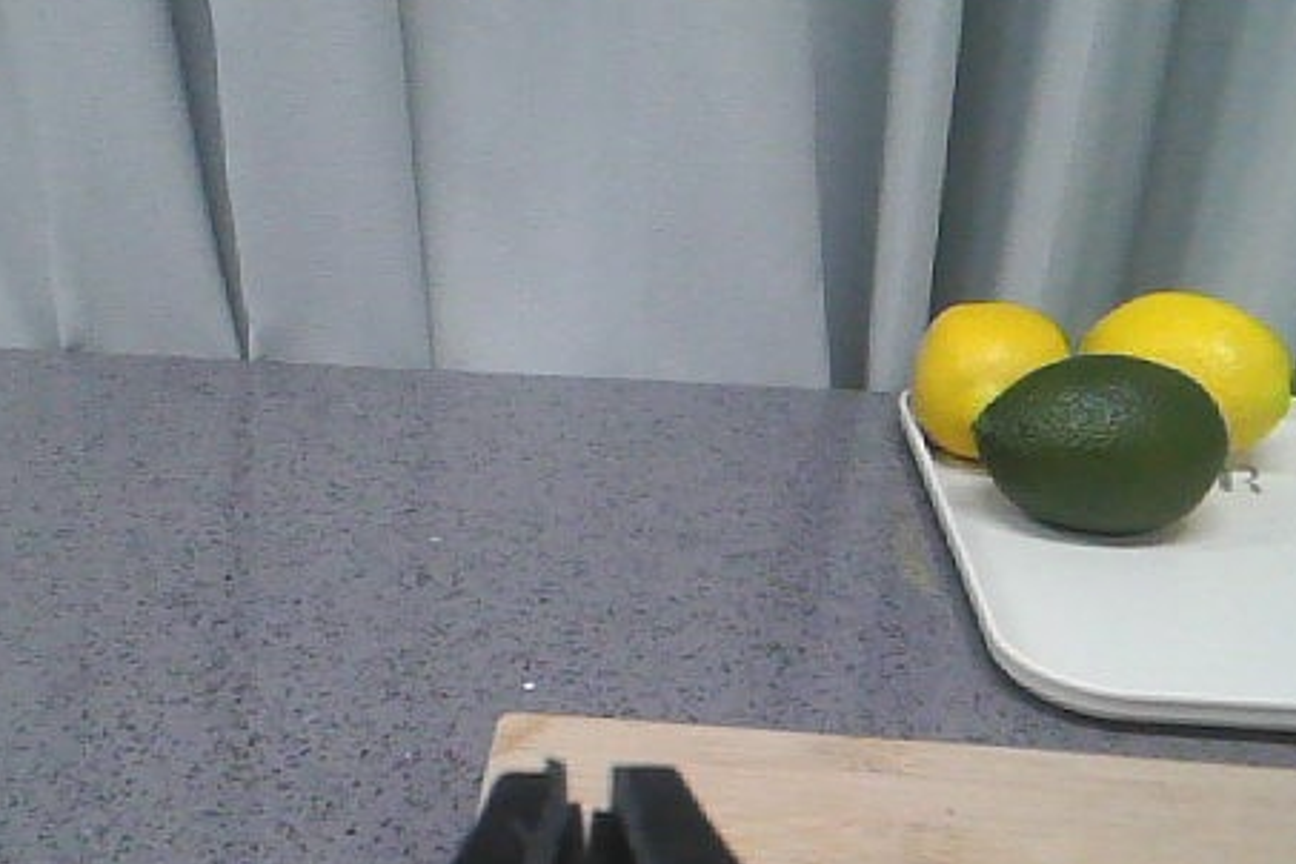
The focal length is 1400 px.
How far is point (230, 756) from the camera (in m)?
0.389
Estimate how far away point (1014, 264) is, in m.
0.672
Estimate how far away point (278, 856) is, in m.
0.351
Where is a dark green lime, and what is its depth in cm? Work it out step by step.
Position in the image: (1102, 442)
Edges: (1101, 356), (1101, 533)
Size in the image = 533 - 356 = 177 px
True size ≈ 6.4 cm
Depth = focal length × true size / size in the image = 1400 × 6.4 / 177 = 50.6 cm
